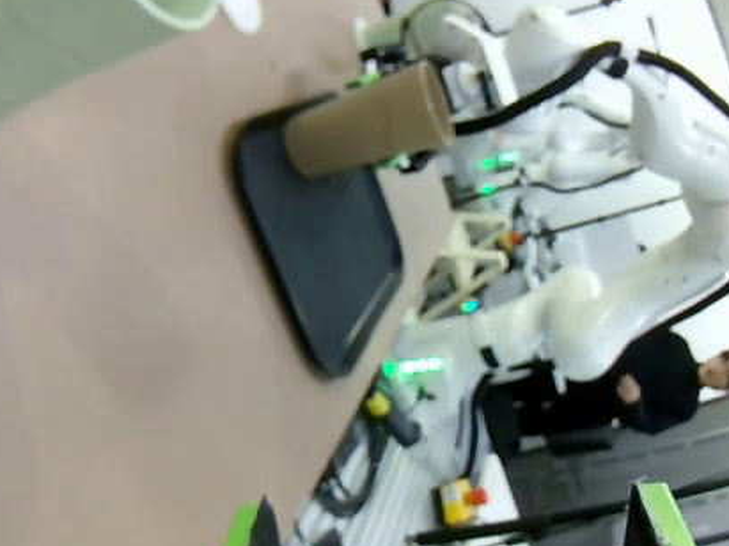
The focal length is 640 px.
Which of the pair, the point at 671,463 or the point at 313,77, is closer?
the point at 313,77

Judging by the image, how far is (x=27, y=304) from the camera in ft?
1.051

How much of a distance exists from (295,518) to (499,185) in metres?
2.204

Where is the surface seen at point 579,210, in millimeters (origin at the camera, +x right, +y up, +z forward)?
(1016, 302, 2944)

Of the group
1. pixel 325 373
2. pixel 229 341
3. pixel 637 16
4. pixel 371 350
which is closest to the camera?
pixel 229 341

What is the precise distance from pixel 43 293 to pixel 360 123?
0.361m

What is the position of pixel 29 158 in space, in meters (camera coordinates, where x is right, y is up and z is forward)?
(-0.197, 0.067, 0.340)

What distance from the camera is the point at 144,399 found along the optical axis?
0.388 metres

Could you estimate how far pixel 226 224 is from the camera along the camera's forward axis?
1.716 feet

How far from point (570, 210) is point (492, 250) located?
2.955 ft

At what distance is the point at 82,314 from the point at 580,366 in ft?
2.809

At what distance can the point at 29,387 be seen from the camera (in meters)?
0.307

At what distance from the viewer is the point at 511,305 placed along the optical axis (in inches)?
44.74

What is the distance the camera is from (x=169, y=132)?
0.478 m

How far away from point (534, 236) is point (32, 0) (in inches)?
112.77

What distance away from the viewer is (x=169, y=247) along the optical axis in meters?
0.450

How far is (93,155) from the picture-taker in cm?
39.3

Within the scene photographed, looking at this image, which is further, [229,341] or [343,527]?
[343,527]

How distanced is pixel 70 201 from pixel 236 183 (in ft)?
0.667

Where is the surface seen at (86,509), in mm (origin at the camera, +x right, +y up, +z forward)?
(-155, -129, 319)

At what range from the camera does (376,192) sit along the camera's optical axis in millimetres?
862

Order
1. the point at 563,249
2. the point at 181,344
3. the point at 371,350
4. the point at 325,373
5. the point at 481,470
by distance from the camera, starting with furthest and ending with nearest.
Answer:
the point at 563,249 → the point at 481,470 → the point at 371,350 → the point at 325,373 → the point at 181,344

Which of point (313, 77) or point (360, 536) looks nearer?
point (313, 77)
